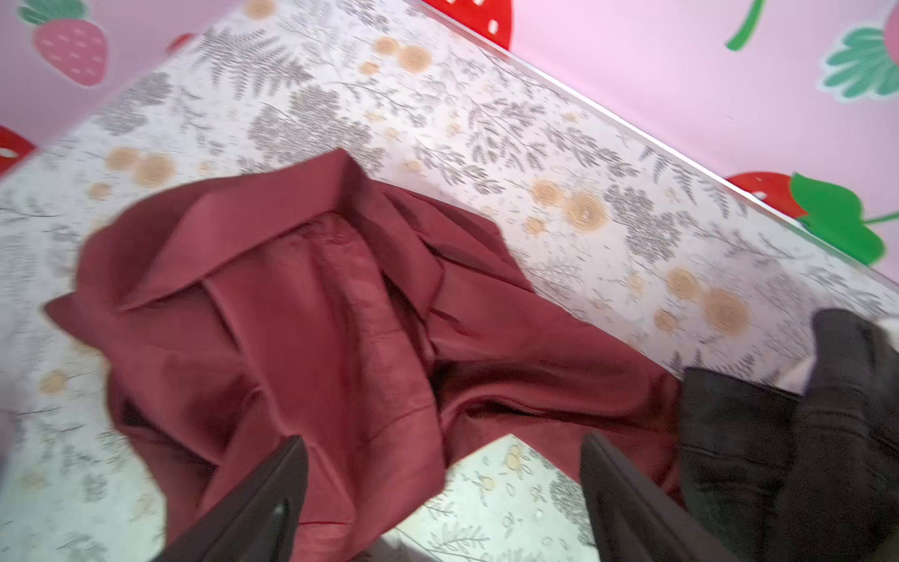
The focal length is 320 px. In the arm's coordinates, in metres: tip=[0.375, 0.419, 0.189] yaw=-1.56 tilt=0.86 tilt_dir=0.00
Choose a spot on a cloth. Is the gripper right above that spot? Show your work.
Cloth: at (816, 476)
Going straight down, the gripper lands at: (438, 429)
Error right in the image ≈ 0.187 m
Error up in the image ≈ -0.018 m
Image right, in the arm's axes = (cos(yaw), sin(yaw)) = (cos(-1.56), sin(-1.56)) = (0.011, -1.000)
Image up, in the arm's axes = (-sin(yaw), cos(yaw)) = (1.000, 0.011)
Move = error right × image right + error up × image up = 0.187 × (0.011, -1.000) + (-0.018) × (1.000, 0.011) = (-0.016, -0.187) m
Target = tip + move = (0.375, 0.419) + (-0.016, -0.187) = (0.359, 0.232) m
Distance to move = √((-0.016)² + (-0.187)²) = 0.188 m
Lined up (within 0.02 m)? 0.188 ≥ 0.02, so no
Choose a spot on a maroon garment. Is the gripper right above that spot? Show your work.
Maroon garment: at (304, 301)
Going straight down, the gripper lands at: (438, 429)
Error right in the image ≈ -0.077 m
Error up in the image ≈ 0.067 m
Image right, in the arm's axes = (cos(yaw), sin(yaw)) = (cos(-1.56), sin(-1.56)) = (0.011, -1.000)
Image up, in the arm's axes = (-sin(yaw), cos(yaw)) = (1.000, 0.011)
Move = error right × image right + error up × image up = -0.077 × (0.011, -1.000) + 0.067 × (1.000, 0.011) = (0.066, 0.078) m
Target = tip + move = (0.375, 0.419) + (0.066, 0.078) = (0.441, 0.497) m
Distance to move = √(0.066² + 0.078²) = 0.102 m
Lined up (within 0.02 m)? 0.102 ≥ 0.02, so no
